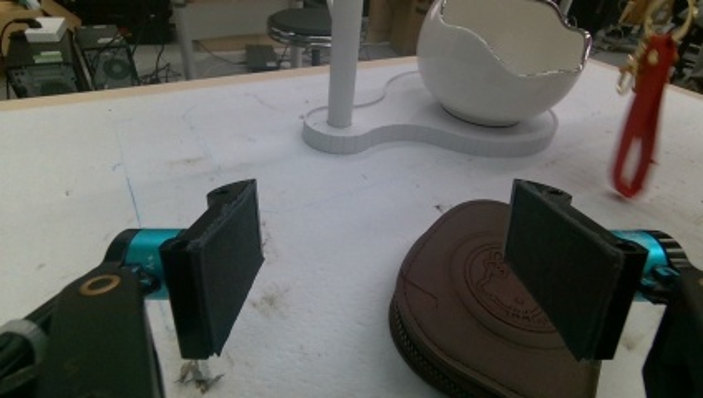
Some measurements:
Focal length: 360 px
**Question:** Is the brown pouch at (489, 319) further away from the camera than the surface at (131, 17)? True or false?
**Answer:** False.

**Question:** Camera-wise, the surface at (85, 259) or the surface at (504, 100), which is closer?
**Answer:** The surface at (85, 259) is nearer.

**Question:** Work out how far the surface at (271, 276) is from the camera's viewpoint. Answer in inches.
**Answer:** The camera is 7.3 inches from the surface at (271, 276).

